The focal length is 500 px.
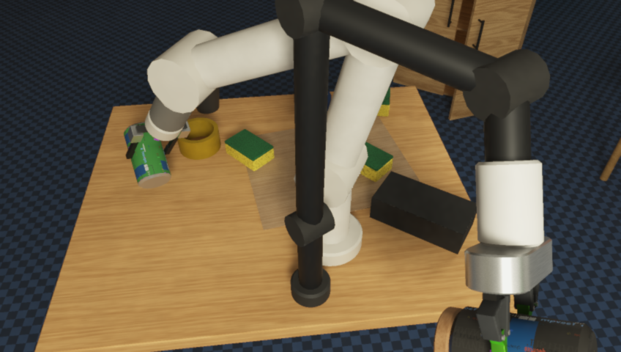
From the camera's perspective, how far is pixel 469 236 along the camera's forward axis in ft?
3.12

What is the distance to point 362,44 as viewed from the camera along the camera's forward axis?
48.3 centimetres

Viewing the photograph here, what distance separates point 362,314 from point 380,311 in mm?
32

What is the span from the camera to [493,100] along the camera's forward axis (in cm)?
44.2

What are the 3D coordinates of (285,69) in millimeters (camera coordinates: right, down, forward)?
(-35, -148, 687)

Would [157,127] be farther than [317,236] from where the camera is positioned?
Yes

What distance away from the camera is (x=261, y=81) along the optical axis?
2.51 metres

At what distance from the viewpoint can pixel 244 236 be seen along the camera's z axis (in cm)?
95.6

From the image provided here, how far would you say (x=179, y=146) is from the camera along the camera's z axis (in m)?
1.12

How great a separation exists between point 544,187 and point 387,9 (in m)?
1.62

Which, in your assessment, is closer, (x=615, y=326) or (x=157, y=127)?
(x=157, y=127)

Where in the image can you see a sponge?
(249,149)

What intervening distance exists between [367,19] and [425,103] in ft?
6.42

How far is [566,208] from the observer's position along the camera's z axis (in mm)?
1842

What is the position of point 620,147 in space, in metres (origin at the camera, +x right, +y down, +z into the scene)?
(1.149, -0.104, 1.838)

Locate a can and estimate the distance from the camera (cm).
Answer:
(149, 161), 96.8 cm

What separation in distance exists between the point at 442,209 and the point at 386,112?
379 mm

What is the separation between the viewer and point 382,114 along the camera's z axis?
4.045 feet

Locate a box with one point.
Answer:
(423, 211)

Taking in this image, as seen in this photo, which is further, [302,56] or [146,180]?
[146,180]
